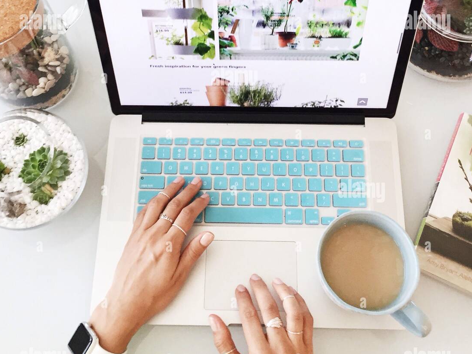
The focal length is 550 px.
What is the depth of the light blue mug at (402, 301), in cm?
69.2
